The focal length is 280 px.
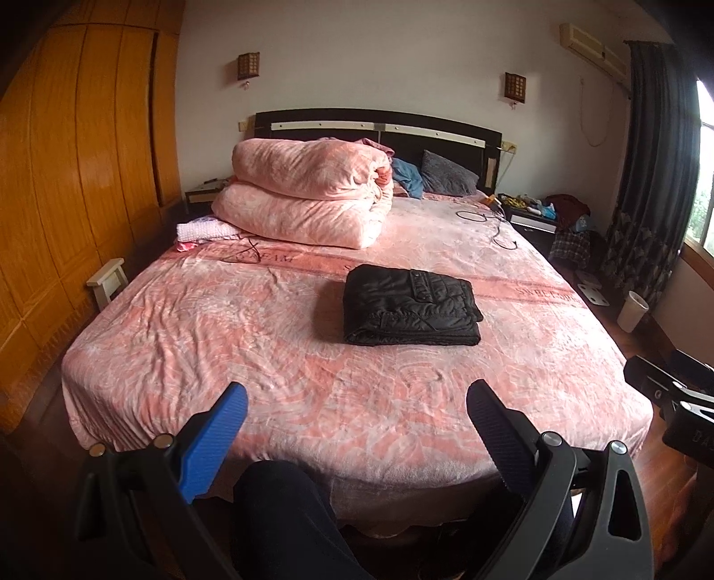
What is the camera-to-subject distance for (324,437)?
1.312 feet

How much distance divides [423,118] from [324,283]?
1713 mm

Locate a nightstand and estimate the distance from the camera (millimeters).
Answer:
[529, 218], 1717 millimeters

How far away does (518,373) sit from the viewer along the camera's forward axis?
529mm

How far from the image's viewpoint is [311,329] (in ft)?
2.025

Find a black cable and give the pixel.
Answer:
(496,225)

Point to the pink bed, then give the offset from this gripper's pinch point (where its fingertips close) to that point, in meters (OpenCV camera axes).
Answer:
(223, 339), offset (-0.300, 0.049, 0.436)

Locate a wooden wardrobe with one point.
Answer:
(67, 179)

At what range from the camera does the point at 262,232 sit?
3.177 ft

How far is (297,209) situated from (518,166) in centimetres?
198.7

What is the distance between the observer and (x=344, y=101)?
1.658 metres

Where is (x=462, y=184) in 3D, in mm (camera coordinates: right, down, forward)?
(739, -825, 1671)

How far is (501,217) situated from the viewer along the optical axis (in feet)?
4.987

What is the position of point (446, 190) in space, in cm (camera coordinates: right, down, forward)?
(60.4, -75.6, 165.9)

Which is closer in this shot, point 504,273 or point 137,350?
point 137,350

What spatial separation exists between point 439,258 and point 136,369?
0.992m

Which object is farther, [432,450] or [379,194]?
[379,194]

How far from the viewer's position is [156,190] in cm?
173.6

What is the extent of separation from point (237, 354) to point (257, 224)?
0.589 meters

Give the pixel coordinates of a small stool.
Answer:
[107,281]

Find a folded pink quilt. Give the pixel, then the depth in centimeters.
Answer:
(308, 192), 90.0 centimeters

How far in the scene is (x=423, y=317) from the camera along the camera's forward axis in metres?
0.559

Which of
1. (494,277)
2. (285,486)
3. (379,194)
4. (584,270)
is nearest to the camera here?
(285,486)
